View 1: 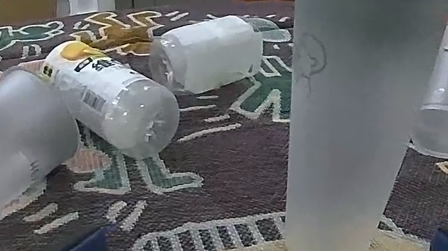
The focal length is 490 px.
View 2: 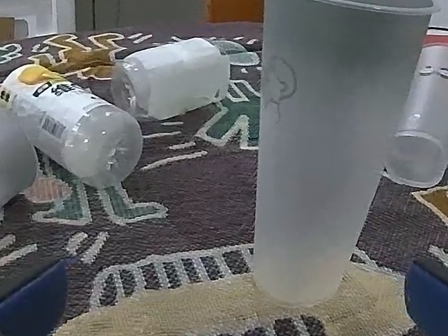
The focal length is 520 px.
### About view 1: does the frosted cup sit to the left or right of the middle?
right

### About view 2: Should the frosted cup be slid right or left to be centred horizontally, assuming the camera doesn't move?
left

